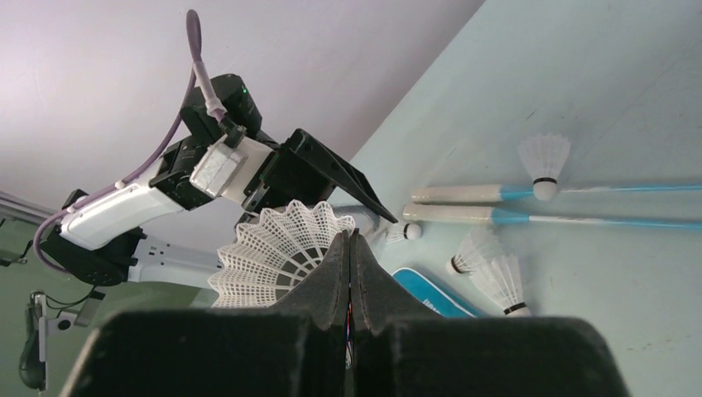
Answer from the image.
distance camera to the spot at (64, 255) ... 47.7 cm
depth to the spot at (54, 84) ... 65.5 cm
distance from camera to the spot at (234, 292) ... 18.1 cm
